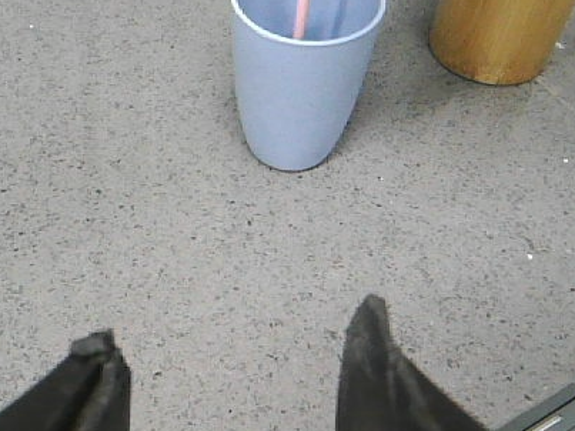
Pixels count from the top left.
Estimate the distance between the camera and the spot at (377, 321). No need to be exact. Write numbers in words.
eleven centimetres
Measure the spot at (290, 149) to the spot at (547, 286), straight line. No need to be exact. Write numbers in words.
sixteen centimetres
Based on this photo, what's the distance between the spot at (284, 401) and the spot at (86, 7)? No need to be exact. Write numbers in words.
thirty-three centimetres
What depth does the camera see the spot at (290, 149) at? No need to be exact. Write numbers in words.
forty centimetres
